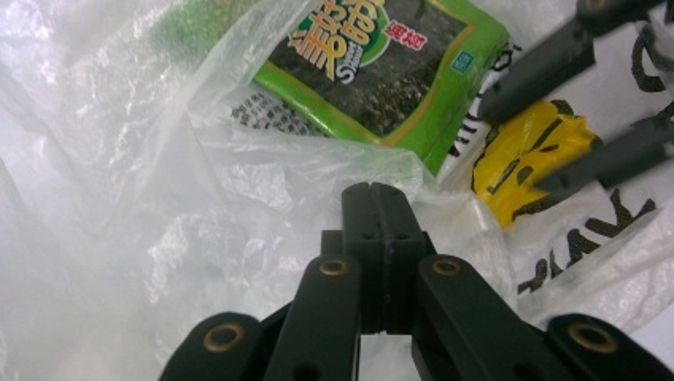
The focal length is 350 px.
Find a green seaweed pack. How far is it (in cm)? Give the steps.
Position in the image: (382, 65)
Opposite edges: (304, 19), (466, 104)
Size in the image = √((466 − 304)² + (104 − 19)²) = 183 px
Physical size ≈ 8.7 cm
Distance from the camera = focal length × physical size ÷ size in the image = 350 × 8.7 ÷ 183 = 16.6 cm
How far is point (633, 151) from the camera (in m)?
0.11
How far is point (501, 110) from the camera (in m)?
0.14
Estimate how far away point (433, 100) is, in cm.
15.7
